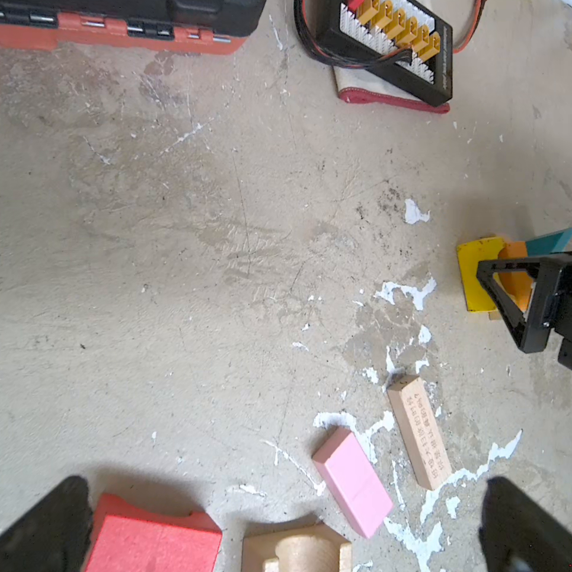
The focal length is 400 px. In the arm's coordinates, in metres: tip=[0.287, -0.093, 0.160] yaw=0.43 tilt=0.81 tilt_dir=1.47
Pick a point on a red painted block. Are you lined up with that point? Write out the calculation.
Red painted block: at (152, 553)
Spot straight below the gripper: (154, 426)
Gap right in the image ≈ -0.003 m
Gap up in the image ≈ -0.050 m
Image right, in the arm's axes = (cos(yaw), sin(yaw)) = (cos(0.43), sin(0.43)) = (0.909, 0.417)
Image up, in the arm's axes = (-sin(yaw), cos(yaw)) = (-0.417, 0.909)
Move = gap right · image right + gap up · image up = -0.003 · (0.909, 0.417) + (-0.050) · (-0.417, 0.909) = (0.018, -0.047) m
Goal = tip + move = (0.287, -0.093) + (0.018, -0.047) = (0.305, -0.140) m
Distance to move = √(0.018² + (-0.047)²) = 0.050 m
Lined up (within 0.02 m)? 0.050 ≥ 0.02, so no
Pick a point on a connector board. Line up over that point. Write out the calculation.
Connector board: at (389, 24)
Spot straight below the gripper: (154, 426)
Gap right in the image ≈ 0.153 m
Gap up in the image ≈ 0.278 m
Image right, in the arm's axes = (cos(yaw), sin(yaw)) = (cos(0.43), sin(0.43)) = (0.909, 0.417)
Image up, in the arm's axes = (-sin(yaw), cos(yaw)) = (-0.417, 0.909)
Move = gap right · image right + gap up · image up = 0.153 · (0.909, 0.417) + 0.278 · (-0.417, 0.909) = (0.023, 0.317) m
Goal = tip + move = (0.287, -0.093) + (0.023, 0.317) = (0.310, 0.224) m
Distance to move = √(0.023² + 0.317²) = 0.318 m
Lined up before the move (within 0.02 m)? 0.318 ≥ 0.02, so no
